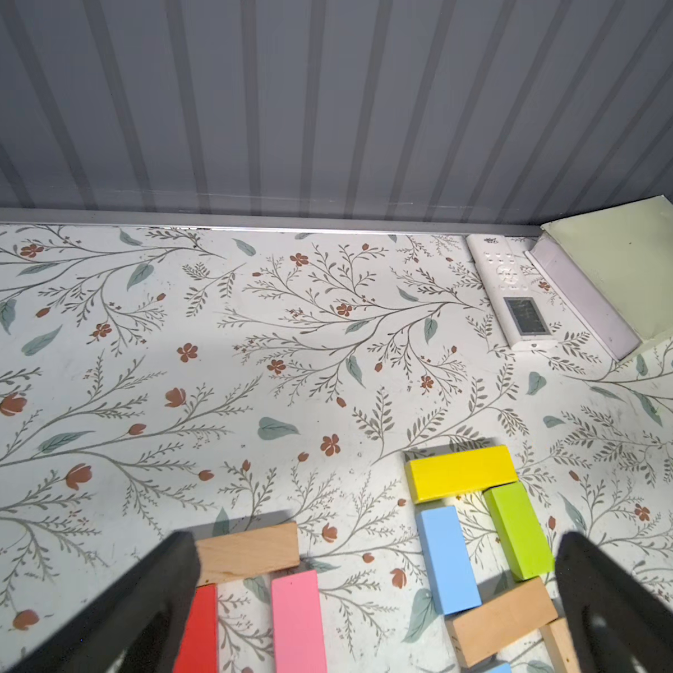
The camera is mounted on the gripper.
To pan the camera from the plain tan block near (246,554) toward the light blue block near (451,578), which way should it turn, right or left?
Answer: Right
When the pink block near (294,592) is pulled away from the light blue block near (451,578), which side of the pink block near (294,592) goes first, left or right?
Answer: Left
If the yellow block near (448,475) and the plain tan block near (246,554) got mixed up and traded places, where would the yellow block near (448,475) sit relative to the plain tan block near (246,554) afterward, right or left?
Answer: Left
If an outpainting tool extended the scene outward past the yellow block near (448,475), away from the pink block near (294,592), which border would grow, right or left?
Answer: Right
